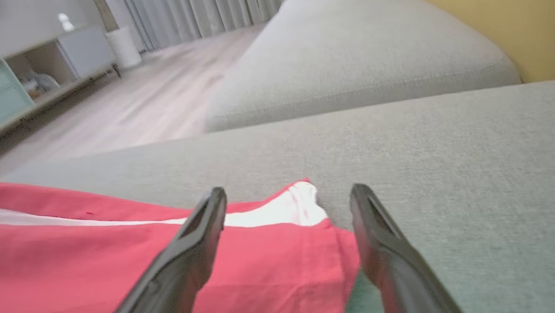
| farther of the surface at (508, 99) and the surface at (306, 209) | the surface at (508, 99) |
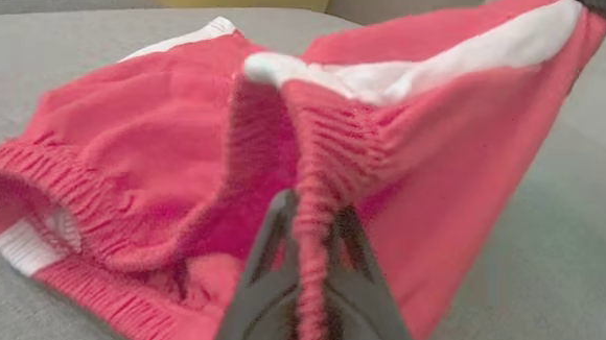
| farther of the surface at (546, 263) and the surface at (152, 248) | the surface at (546, 263) |
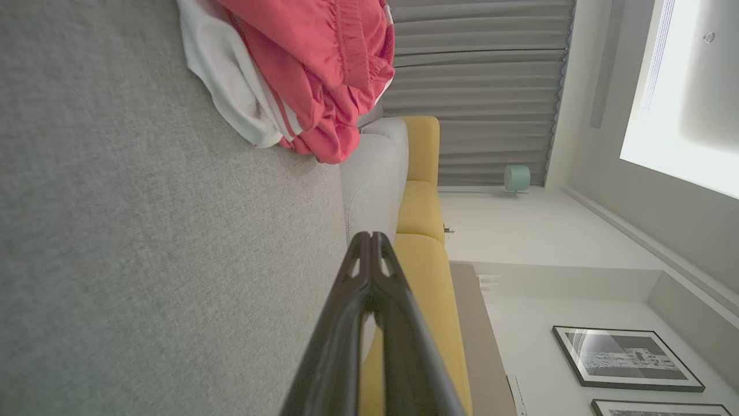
| farther of the surface at (148, 160) and the surface at (592, 288) | the surface at (592, 288) |
